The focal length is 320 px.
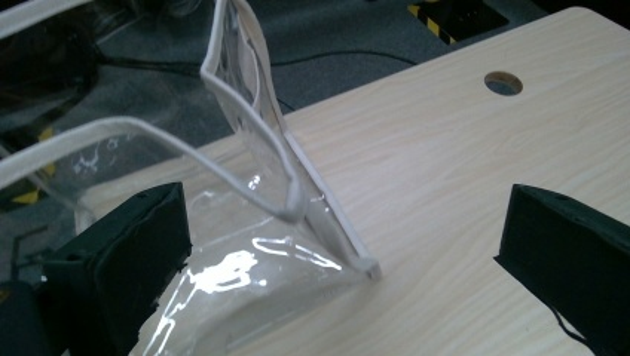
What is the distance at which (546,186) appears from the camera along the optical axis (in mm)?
349

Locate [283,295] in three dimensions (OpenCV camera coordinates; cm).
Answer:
(-2.8, 10.9, 29.5)

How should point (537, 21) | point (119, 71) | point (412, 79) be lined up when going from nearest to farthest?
1. point (412, 79)
2. point (537, 21)
3. point (119, 71)

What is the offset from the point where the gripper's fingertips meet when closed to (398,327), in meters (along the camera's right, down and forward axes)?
(0.064, 0.124, 0.166)

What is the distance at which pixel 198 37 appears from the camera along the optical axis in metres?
1.57

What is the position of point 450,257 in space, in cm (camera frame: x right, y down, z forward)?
(13.3, 7.8, 31.1)

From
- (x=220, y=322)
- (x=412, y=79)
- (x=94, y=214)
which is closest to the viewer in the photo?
(x=220, y=322)

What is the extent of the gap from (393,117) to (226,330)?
11.94 inches

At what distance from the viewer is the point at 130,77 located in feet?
4.68

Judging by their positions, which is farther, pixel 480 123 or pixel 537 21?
pixel 537 21

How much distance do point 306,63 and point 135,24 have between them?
37.90 inches

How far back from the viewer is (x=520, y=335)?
272 mm

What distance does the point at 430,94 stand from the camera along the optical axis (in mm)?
430

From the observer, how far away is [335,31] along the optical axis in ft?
5.05

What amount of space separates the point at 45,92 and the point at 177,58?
1.861 feet

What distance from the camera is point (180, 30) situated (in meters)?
1.61

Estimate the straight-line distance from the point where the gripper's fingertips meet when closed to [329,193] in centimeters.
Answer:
23.7

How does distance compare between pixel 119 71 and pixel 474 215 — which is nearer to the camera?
pixel 474 215

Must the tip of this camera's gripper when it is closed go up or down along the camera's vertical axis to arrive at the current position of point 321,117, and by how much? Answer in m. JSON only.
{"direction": "up", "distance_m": 0.083}

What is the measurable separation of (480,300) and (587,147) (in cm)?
24.1

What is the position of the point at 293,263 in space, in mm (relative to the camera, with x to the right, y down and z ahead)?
(-19, 83, 311)

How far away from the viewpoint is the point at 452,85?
43.8 cm

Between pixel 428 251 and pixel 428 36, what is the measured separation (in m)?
1.47

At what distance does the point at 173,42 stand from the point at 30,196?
90.8 centimetres

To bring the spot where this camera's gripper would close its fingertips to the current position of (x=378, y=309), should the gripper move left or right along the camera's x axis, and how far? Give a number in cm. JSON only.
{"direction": "right", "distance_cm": 4.7}

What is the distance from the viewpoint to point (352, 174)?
0.36 m
